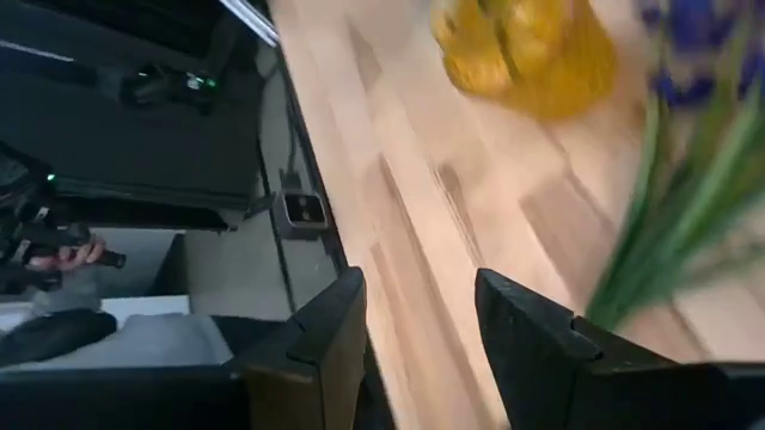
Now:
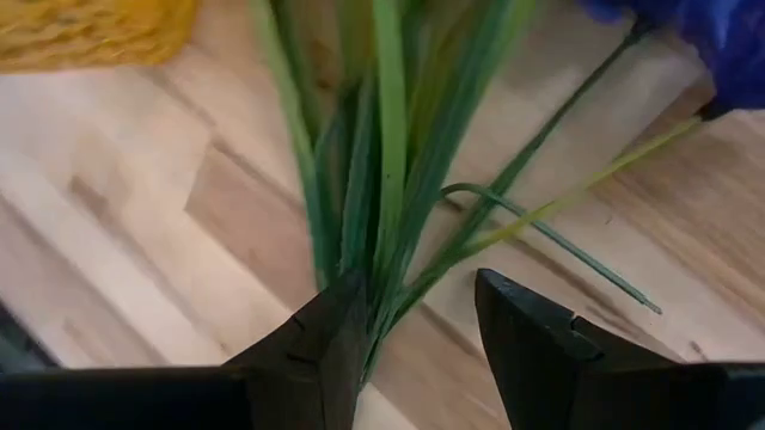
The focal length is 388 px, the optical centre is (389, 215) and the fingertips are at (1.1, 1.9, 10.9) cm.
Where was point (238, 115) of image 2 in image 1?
[590, 159]
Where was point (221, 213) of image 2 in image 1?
[544, 210]
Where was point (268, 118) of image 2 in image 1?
[611, 166]
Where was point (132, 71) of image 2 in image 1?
[524, 115]
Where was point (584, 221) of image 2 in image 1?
out of view
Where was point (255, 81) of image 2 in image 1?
[611, 144]
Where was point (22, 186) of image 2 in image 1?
[402, 157]
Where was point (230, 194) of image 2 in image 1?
[559, 201]
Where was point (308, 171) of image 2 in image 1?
[636, 205]
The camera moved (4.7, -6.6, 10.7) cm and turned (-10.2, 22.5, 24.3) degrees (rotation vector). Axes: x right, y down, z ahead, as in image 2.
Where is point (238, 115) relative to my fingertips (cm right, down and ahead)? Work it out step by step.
In image 1: (590, 159)
Lens distortion: small
Corrected for the turn = (590, 159) rotated by (10.2, -22.5, -24.3) degrees = (380, 52)
Shift in x = 380 - 238 = 142 px
Pixels from centre = 380 - 389 = -9 px
Depth = (focal length * move right - pixels from centre * move ahead) / shift = (388 * 4.7 - (-9) * 10.7) / 142 = (1823.6 - (-96.3)) / 142 = 1919.9 / 142 = 13.5 cm
Right of the camera = (x - centre x) * depth / focal length = (238 - 389) * 13.5 / 388 = -5.3 cm
Down from the camera = (y - centre y) * depth / focal length = (115 - 215) * 13.5 / 388 = -3.5 cm
Offset = (right, down, depth) - fingertips = (-5.3, -3.5, 13.5) - (1.1, 1.9, 10.9) = (-6.4, -5.4, 2.6) cm
Between the fingers? no
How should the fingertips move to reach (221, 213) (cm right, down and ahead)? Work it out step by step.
In image 1: (544, 210)
Lens distortion: small
Corrected for the turn = (544, 210) rotated by (10.2, -22.5, -24.3) degrees = (361, 114)
Shift in x = 361 - 221 = 140 px
Pixels from centre = 361 - 389 = -28 px
Depth = (focal length * move right - pixels from centre * move ahead) / shift = (388 * 4.7 - (-28) * 10.7) / 140 = (1823.6 - (-299.6)) / 140 = 2123.2 / 140 = 15.2 cm
Right of the camera = (x - centre x) * depth / focal length = (221 - 389) * 15.2 / 388 = -6.6 cm
Down from the camera = (y - centre y) * depth / focal length = (213 - 215) * 15.2 / 388 = -0.1 cm
Offset = (right, down, depth) - fingertips = (-6.6, -0.1, 15.2) - (1.1, 1.9, 10.9) = (-7.7, -2.0, 4.3) cm
Between the fingers? no
